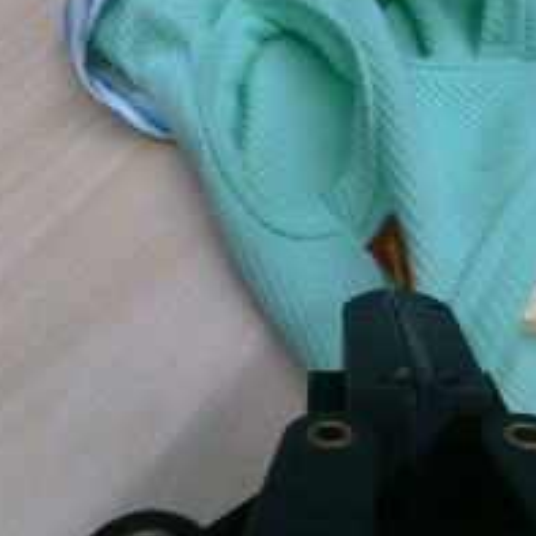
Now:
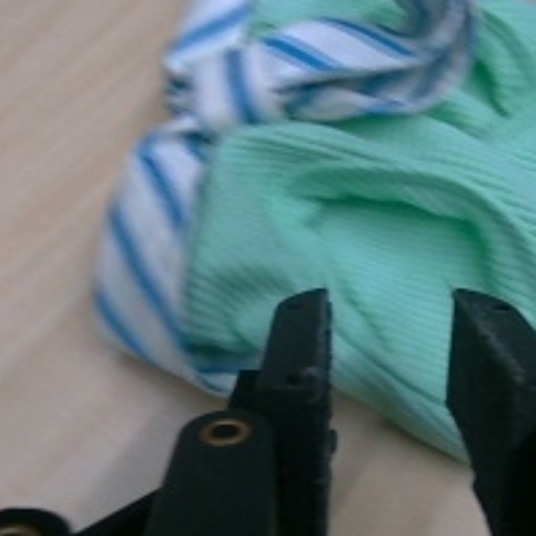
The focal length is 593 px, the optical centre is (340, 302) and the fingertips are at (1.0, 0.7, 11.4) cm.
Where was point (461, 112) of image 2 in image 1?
[427, 23]
